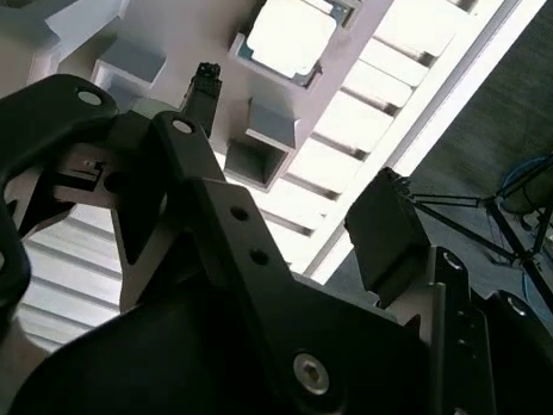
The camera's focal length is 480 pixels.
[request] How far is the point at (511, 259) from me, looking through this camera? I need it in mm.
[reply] ~1069mm
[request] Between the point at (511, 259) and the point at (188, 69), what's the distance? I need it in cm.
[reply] ~98.4cm
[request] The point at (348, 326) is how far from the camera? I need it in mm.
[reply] ~84mm
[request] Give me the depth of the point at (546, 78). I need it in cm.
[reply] ~117.6cm
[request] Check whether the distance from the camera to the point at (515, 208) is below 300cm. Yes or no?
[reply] Yes
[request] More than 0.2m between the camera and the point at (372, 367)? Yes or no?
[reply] No
